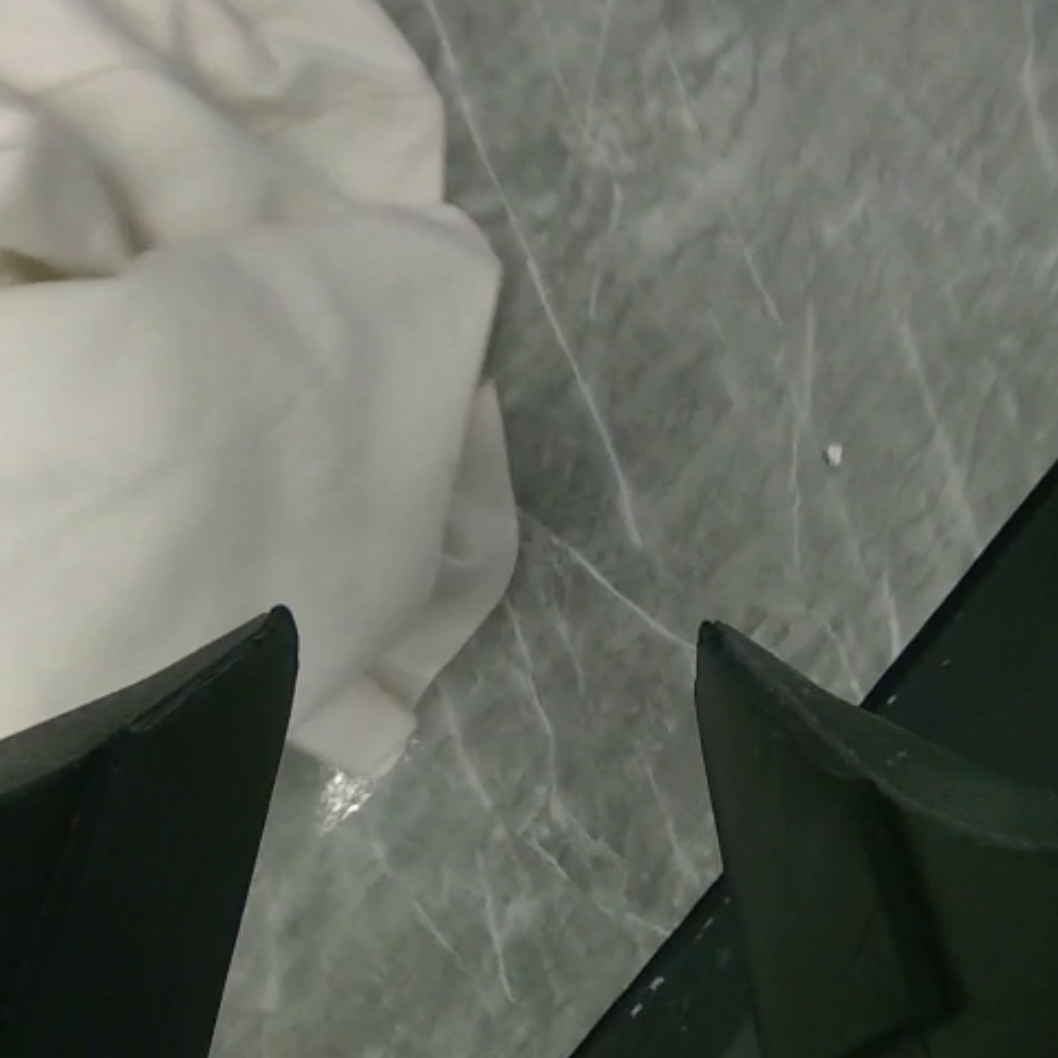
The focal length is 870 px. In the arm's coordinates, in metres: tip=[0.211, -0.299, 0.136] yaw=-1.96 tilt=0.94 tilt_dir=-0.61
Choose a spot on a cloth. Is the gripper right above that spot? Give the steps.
Cloth: pixel (162, 298)
Going straight down, the gripper lands at: (410, 606)
Gap right in the image ~ -0.061 m
Gap up in the image ~ 0.070 m
Image right, in the arm's axes = (cos(yaw), sin(yaw)) = (cos(-1.96), sin(-1.96)) = (-0.379, -0.925)
Image up, in the arm's axes = (-sin(yaw), cos(yaw)) = (0.925, -0.379)
Move = gap right * image right + gap up * image up = -0.061 * (-0.379, -0.925) + 0.070 * (0.925, -0.379) = (0.088, 0.030) m
Goal = tip + move = (0.211, -0.299) + (0.088, 0.030) = (0.299, -0.269) m
Length of the move = sqrt(0.088**2 + 0.030**2) = 0.093 m
Lined up (within 0.02 m)? 0.093 >= 0.02, so no
